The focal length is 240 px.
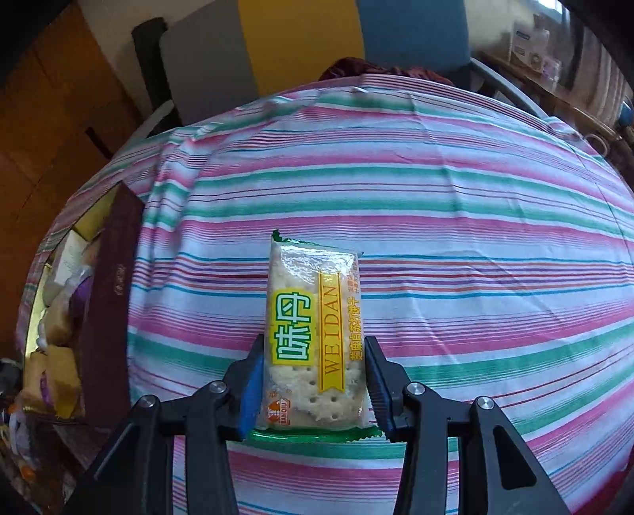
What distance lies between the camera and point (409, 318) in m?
0.145

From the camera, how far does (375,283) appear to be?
0.161 metres

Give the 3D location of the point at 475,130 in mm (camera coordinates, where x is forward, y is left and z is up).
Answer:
(224, -210, 192)

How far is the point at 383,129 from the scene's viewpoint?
0.784 ft

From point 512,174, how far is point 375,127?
17.0cm

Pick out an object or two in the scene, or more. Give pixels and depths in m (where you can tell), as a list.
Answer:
- cracker packet (312, 337): 0.103 m
- gold tin (59, 317)

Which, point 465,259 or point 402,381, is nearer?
point 402,381

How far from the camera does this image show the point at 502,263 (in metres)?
0.149

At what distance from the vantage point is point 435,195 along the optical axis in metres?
0.187

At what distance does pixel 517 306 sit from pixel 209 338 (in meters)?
0.226

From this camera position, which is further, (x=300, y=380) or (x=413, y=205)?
(x=413, y=205)

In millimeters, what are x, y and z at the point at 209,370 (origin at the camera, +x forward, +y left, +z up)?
(148, 72, -64)

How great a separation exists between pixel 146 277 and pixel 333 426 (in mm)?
219

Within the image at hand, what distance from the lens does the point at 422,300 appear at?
150mm

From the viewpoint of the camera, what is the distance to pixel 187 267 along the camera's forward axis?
182 mm

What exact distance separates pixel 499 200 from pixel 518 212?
0.023m

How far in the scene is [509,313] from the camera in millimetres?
131

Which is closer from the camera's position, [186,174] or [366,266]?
[366,266]
